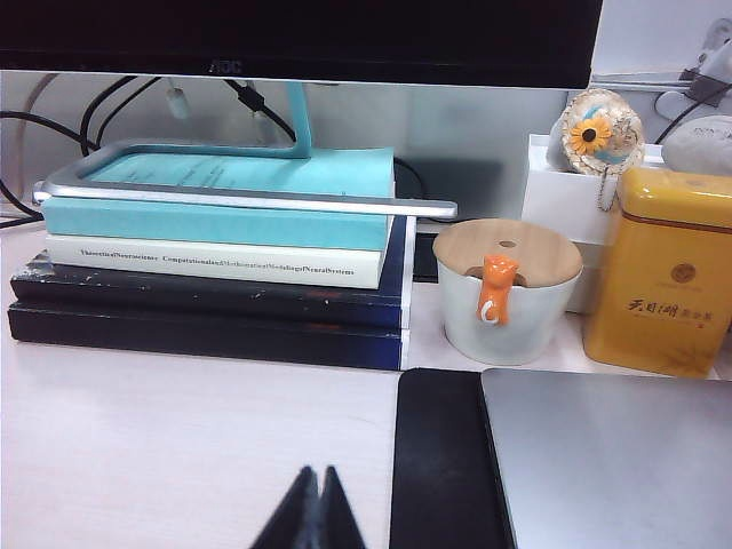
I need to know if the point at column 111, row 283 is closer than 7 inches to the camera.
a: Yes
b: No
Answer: b
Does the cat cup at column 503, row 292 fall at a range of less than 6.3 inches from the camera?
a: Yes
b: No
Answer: b
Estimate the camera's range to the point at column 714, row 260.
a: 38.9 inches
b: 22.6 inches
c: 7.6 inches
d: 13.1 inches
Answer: d
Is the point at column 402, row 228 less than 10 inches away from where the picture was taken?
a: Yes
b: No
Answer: b
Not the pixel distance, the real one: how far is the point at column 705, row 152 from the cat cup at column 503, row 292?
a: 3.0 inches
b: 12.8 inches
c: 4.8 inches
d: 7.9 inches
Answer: d
